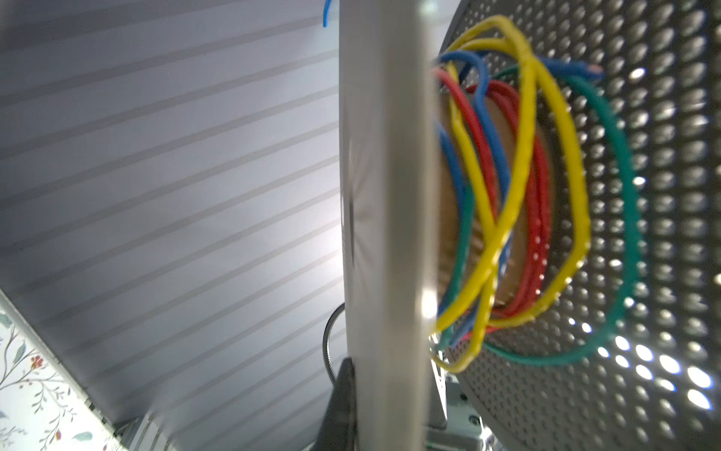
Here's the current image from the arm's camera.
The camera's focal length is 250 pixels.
Question: What's the as-the-crow-flies distance from point column 223, row 390 to point column 294, row 98 (cm)? Leave out the unit.
Answer: 54.8

Question: Give me the depth of point column 223, row 390. (in cm) Leave out the unit.
Answer: 50.2

Question: How far into the scene is point column 233, row 197, counting from the camera (cm)? Leave out the unit.
Answer: 45.5

Question: So how far away from us is point column 122, row 110 in this picture (cm)? Leave out the unit.
Answer: 38.4

Question: What's the distance between point column 122, row 110 and point column 181, row 200 (cm)? Leave out the unit.
Answer: 14.3

Question: What's the distance between point column 233, row 197 and point column 254, row 31 (cm)? Leave out the unit.
Answer: 26.6

Question: Along the viewing direction, how far away is point column 193, row 158 (cm)? Leave out the unit.
Answer: 42.4

Question: In this picture, how far from the camera is point column 254, row 31 (cm)? Leave out the unit.
Answer: 42.7

